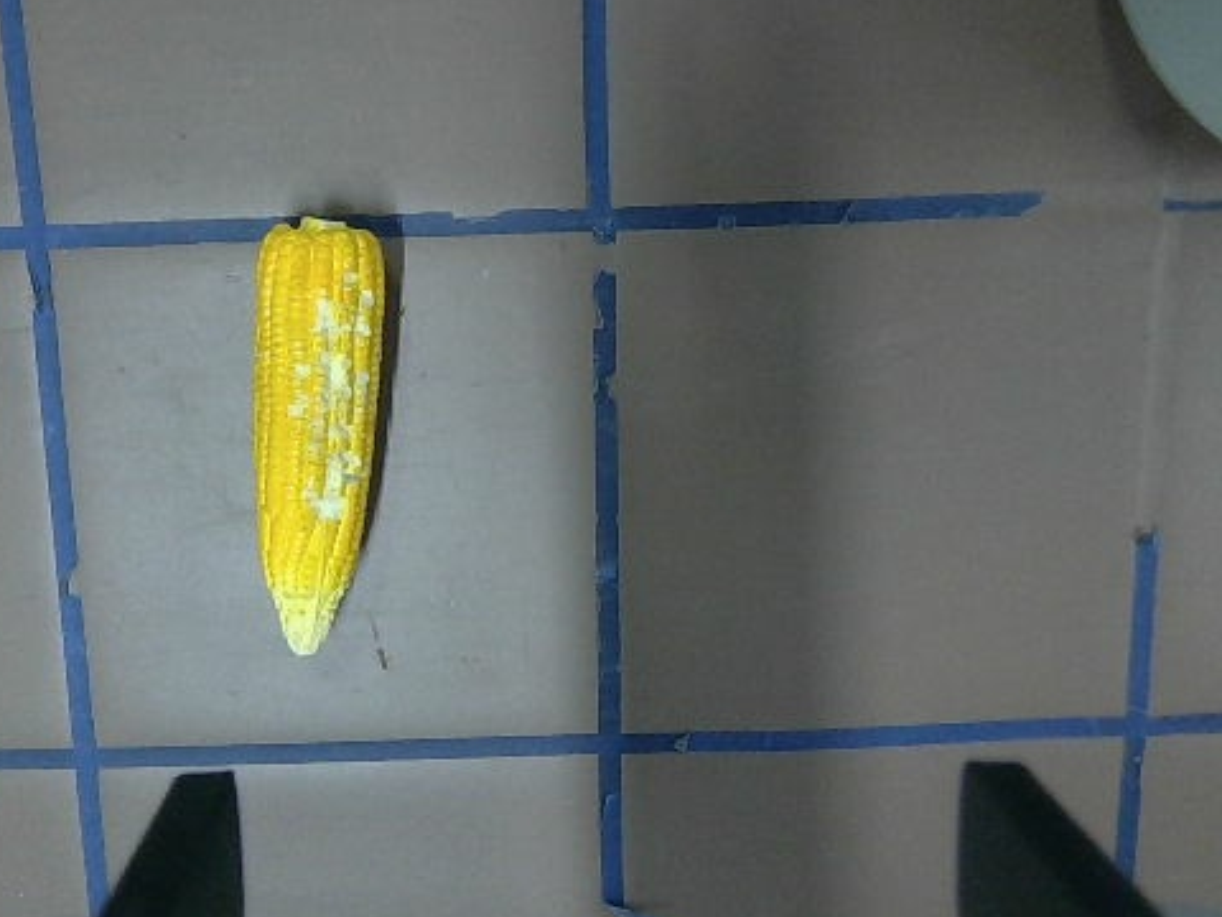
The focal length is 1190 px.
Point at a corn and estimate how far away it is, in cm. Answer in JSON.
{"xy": [319, 334], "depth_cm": 46.0}
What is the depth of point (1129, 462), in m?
0.516
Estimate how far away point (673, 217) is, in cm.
49.3
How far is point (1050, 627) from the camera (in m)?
0.531
